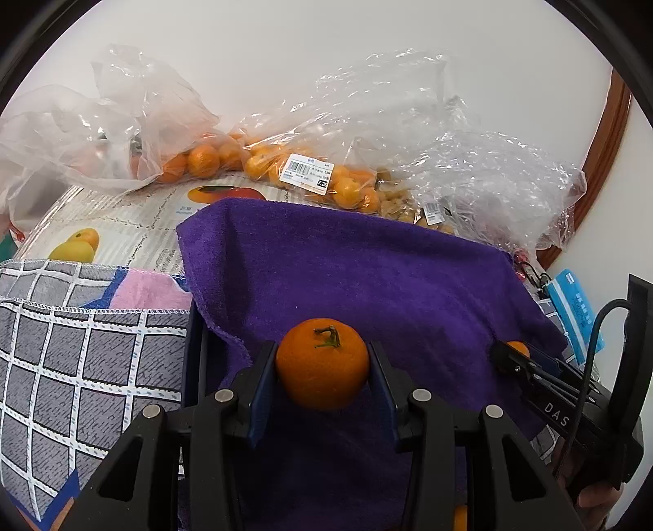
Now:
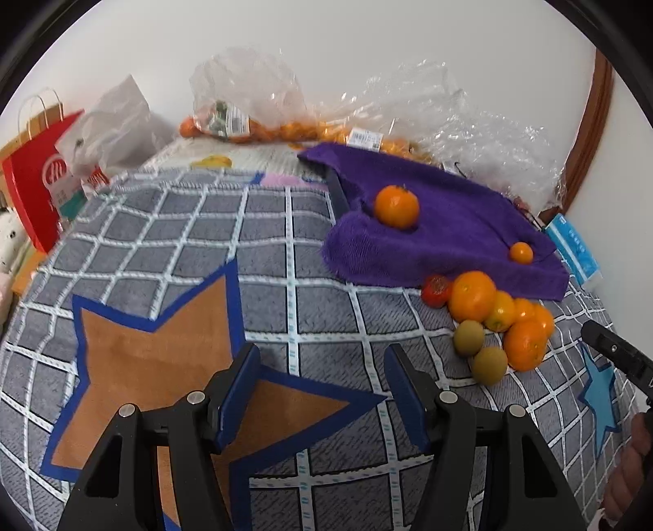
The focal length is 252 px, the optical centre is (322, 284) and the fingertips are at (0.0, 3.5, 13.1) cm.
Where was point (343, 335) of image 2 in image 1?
out of view
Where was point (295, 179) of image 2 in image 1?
[166, 280]
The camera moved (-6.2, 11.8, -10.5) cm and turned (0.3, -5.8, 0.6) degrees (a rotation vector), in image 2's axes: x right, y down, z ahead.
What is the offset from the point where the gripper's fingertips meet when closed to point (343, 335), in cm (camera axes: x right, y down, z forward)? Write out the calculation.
Same point in image 1: out of view, so can't triangulate
Depth ≈ 14.3 cm
Right of the camera = (x - centre x) × depth / focal length = (343 - 322) × 14.3 / 252 = 1.2 cm
Down from the camera = (y - centre y) × depth / focal length = (335 - 284) × 14.3 / 252 = 2.9 cm
Offset = (right, down, depth) - fingertips = (1.2, 2.9, 14.3) - (0.0, 3.5, 13.1) = (1.2, -0.6, 1.2) cm
Would the fingertips close on that exact spot? maybe
